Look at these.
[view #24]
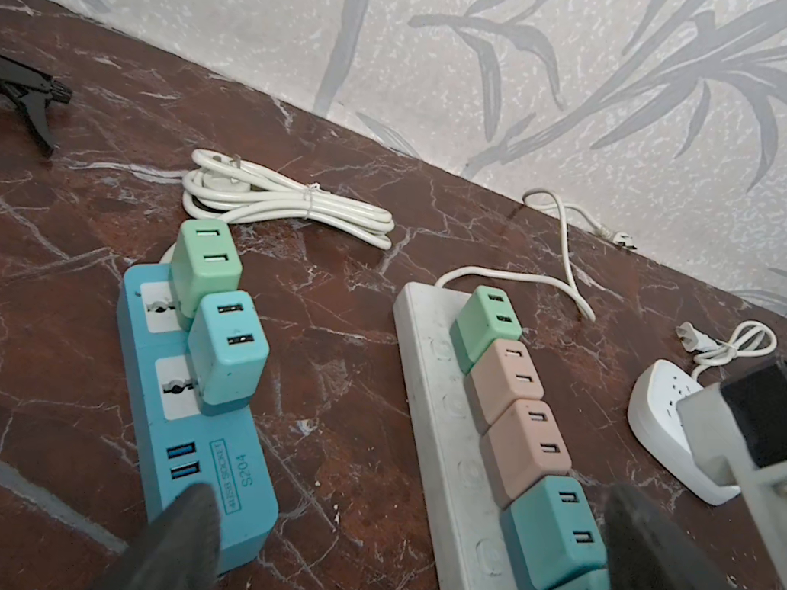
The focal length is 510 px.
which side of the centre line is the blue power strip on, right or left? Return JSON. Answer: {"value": "left"}
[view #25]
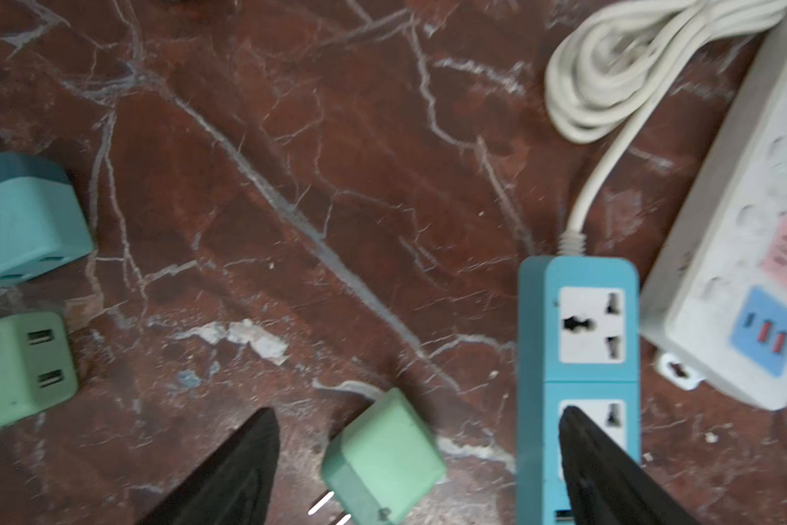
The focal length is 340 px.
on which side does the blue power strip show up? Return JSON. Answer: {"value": "right"}
